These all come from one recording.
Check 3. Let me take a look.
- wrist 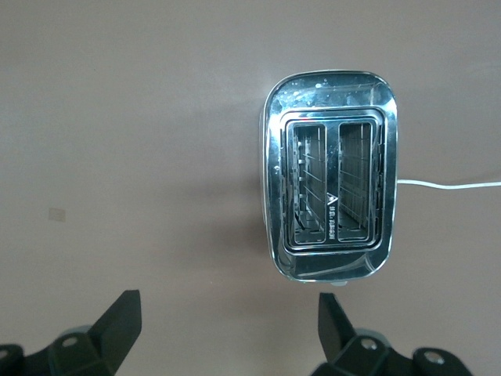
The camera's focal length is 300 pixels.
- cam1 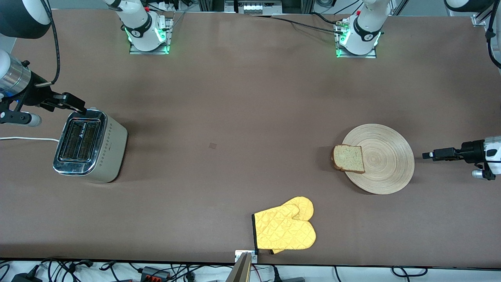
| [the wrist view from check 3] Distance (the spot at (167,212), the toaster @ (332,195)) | 31 centimeters |
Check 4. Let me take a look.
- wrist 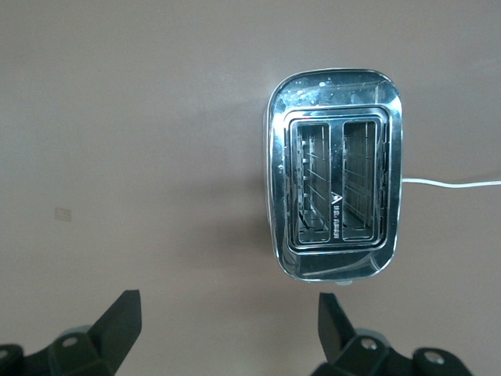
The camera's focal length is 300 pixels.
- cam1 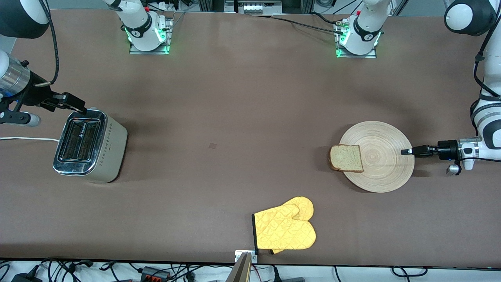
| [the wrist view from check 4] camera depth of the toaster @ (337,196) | 35 centimeters |
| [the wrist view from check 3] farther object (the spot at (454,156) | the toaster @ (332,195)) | The spot at (454,156) |
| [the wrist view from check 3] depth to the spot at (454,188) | 54 centimeters |
